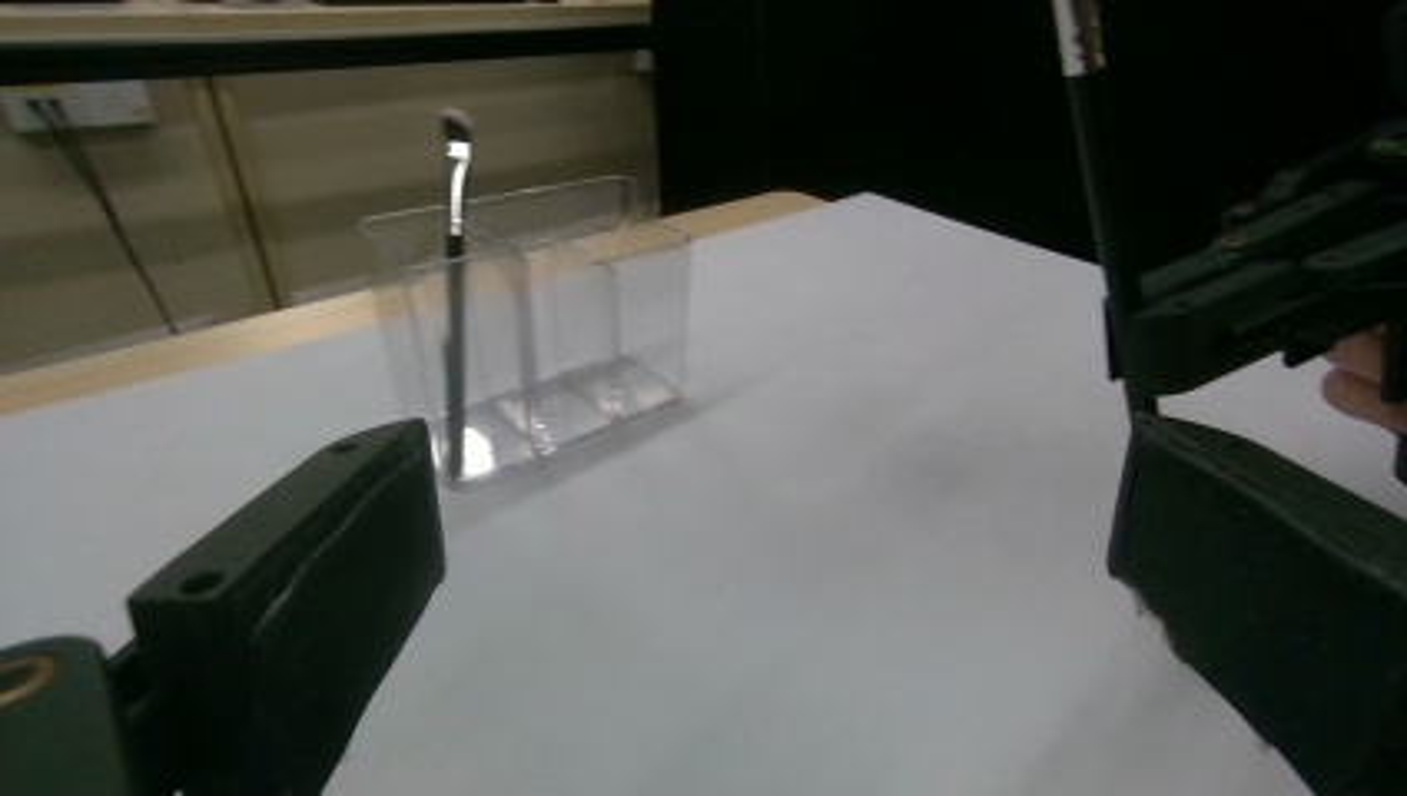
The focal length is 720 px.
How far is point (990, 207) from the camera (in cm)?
114.1
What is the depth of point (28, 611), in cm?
24.1
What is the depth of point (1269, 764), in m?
0.215
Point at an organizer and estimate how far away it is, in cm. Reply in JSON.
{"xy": [569, 283], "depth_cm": 28.9}
